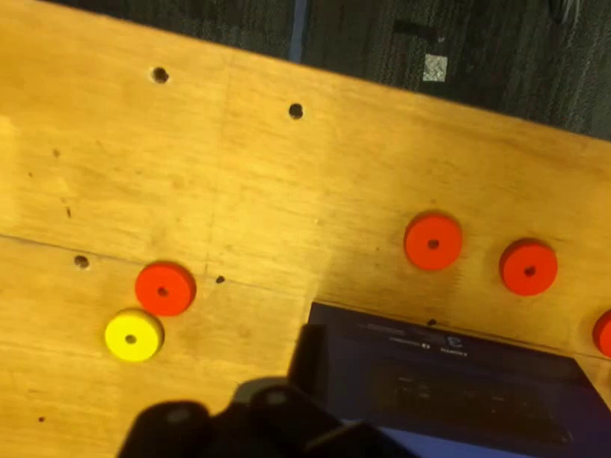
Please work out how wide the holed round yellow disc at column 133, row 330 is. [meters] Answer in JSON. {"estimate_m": 0.035}
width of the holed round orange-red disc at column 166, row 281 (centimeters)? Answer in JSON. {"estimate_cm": 3.8}
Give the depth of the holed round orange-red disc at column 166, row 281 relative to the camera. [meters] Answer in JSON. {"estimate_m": 0.349}
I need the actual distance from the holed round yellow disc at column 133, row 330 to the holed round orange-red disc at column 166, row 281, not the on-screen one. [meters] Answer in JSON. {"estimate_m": 0.044}
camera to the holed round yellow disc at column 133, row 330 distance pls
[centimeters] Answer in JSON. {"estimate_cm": 36.3}
